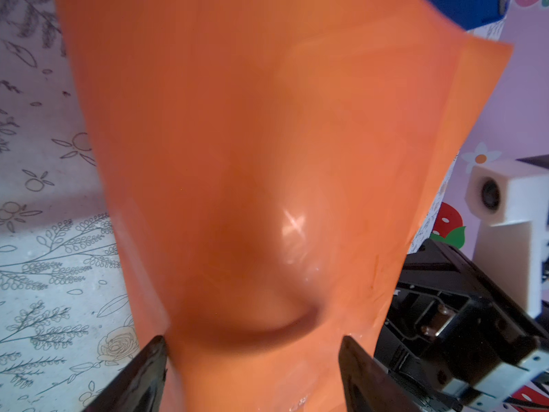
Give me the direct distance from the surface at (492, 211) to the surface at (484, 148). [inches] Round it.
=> About 20 inches.
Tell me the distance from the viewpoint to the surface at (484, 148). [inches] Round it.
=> About 20 inches.
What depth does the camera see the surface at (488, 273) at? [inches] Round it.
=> About 6 inches.
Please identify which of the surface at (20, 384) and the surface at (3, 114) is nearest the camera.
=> The surface at (3, 114).
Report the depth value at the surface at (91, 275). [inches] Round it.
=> About 5 inches.
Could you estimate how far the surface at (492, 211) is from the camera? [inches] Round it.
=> About 5 inches.
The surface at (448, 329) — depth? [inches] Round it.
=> About 6 inches.
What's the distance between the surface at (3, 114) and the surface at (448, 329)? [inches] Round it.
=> About 10 inches.
